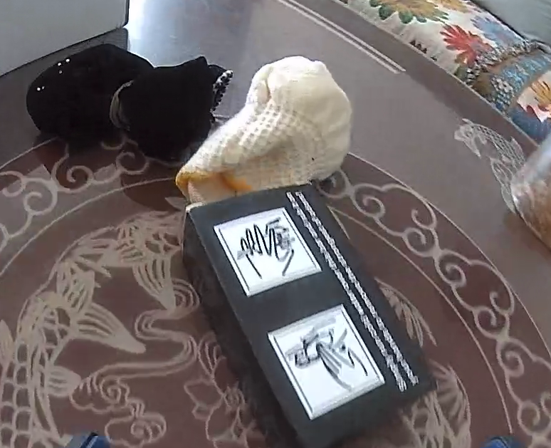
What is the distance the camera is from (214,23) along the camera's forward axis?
0.343 m

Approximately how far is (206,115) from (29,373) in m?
0.137

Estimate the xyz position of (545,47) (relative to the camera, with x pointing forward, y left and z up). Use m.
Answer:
(0.824, -0.607, 0.445)

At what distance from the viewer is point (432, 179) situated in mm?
270

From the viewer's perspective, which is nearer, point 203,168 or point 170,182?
point 203,168

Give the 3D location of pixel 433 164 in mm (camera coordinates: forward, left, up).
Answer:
(282, -105, 43)

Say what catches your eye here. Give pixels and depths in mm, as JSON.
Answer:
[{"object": "black box", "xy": [305, 320], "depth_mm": 146}]

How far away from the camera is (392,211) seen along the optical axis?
0.242 m

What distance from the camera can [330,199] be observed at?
0.236m

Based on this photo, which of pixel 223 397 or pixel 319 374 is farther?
pixel 223 397

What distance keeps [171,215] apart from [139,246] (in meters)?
0.023

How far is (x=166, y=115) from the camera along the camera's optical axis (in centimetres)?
20.5

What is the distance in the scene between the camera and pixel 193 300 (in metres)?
0.180

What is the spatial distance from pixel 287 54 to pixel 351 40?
0.082 m

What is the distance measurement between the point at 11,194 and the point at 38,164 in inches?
0.93

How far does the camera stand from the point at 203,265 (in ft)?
0.527

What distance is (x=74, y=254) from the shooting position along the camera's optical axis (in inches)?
7.13

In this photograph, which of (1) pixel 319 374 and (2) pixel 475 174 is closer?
(1) pixel 319 374
